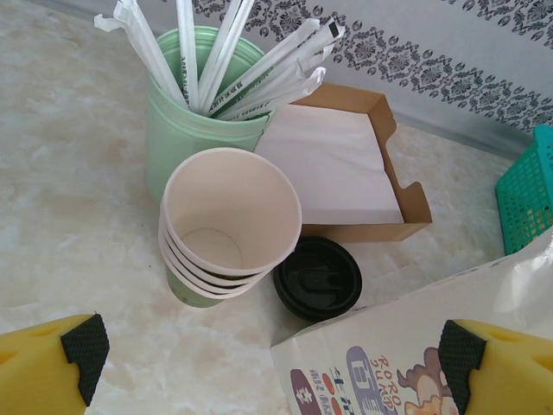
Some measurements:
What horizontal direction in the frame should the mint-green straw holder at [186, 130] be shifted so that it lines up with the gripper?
right
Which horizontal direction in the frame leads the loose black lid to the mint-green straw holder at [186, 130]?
left
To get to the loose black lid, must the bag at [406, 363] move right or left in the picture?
left
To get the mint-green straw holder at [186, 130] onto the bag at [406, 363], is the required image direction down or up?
down
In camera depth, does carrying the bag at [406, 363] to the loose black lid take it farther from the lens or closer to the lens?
farther
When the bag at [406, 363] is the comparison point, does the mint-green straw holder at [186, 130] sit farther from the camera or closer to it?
farther
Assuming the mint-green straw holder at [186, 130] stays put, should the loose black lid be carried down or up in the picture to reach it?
up
